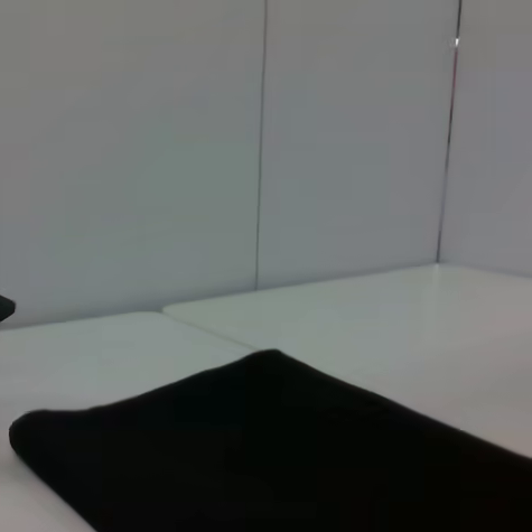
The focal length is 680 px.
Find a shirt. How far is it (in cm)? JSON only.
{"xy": [286, 459], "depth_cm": 46.8}
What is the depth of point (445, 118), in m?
1.140
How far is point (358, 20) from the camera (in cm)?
101.2
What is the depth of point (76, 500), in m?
0.413
